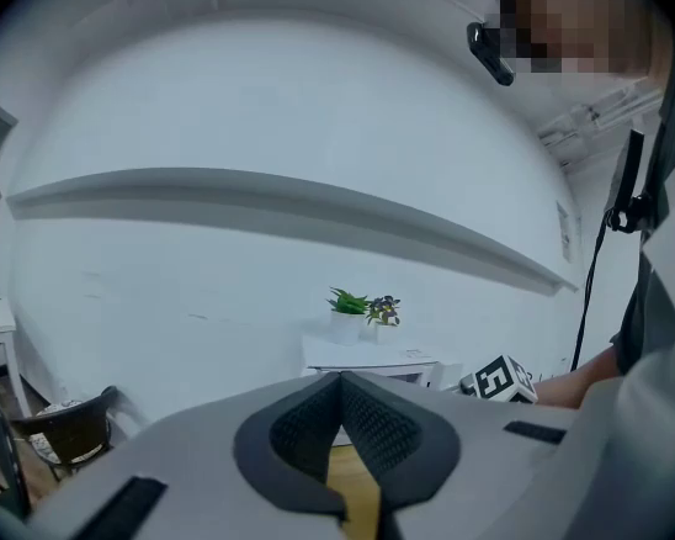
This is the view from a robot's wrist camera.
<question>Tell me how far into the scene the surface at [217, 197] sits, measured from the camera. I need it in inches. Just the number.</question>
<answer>26</answer>
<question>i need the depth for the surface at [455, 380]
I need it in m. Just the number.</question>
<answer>0.42</answer>
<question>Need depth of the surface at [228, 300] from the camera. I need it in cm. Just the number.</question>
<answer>63</answer>
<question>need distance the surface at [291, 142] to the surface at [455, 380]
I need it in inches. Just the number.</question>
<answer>35</answer>
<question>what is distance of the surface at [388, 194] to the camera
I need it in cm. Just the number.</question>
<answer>62</answer>
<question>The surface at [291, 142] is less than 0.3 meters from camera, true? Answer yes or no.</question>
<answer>no</answer>
